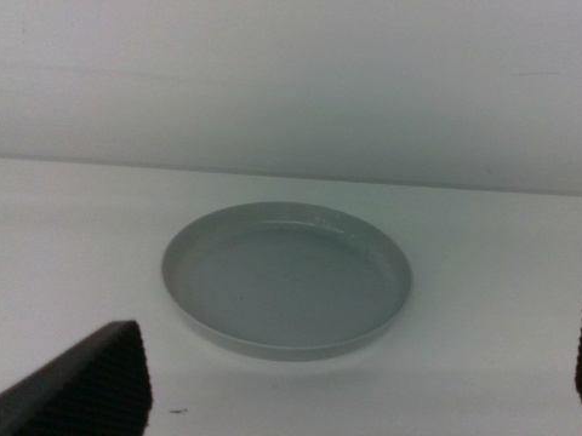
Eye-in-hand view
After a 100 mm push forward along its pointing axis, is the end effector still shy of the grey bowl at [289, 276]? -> Yes
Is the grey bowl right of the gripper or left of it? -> Left
